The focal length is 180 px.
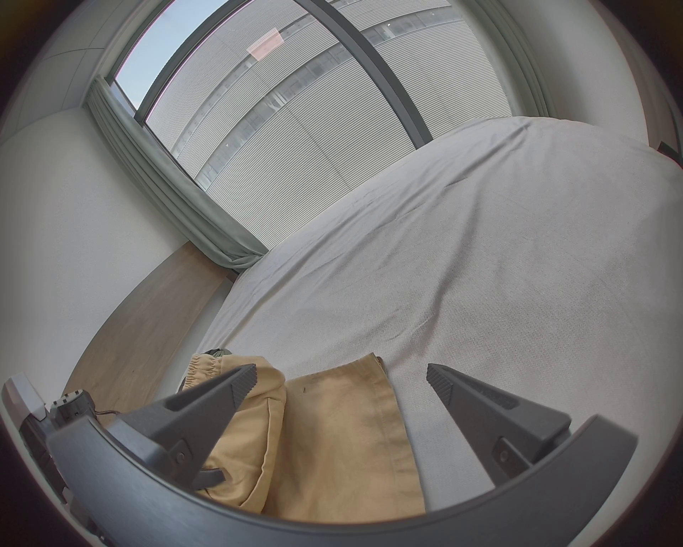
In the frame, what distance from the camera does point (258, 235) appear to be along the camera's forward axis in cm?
129.3

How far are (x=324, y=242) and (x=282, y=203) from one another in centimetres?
73.1

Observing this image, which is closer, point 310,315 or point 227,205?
point 310,315

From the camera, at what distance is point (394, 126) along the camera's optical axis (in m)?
0.925

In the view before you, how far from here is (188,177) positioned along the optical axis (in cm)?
99.5

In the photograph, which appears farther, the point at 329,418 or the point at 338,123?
the point at 338,123

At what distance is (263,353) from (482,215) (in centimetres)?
54.0

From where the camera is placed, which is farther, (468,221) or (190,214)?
(190,214)

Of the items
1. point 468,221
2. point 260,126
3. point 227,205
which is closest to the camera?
point 468,221

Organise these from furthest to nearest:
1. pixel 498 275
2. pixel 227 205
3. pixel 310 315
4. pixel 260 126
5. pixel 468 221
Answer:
pixel 227 205
pixel 260 126
pixel 310 315
pixel 468 221
pixel 498 275

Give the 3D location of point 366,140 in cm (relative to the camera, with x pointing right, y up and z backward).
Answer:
(16.0, 81.7, -98.0)

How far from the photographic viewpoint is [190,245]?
1.094 meters

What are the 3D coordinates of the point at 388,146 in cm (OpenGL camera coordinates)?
(29.9, 79.6, -99.6)

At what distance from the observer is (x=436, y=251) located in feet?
0.945

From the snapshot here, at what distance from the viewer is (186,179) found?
925 millimetres

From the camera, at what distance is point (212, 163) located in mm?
984

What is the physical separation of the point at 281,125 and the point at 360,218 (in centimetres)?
88.6

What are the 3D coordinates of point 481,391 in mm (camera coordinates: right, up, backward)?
(53, -45, -52)

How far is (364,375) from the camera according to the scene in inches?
8.09

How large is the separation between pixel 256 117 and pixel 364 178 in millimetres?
793

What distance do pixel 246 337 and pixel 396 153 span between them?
1262 mm

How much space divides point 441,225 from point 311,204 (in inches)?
40.22

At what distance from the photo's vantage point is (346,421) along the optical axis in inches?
7.33
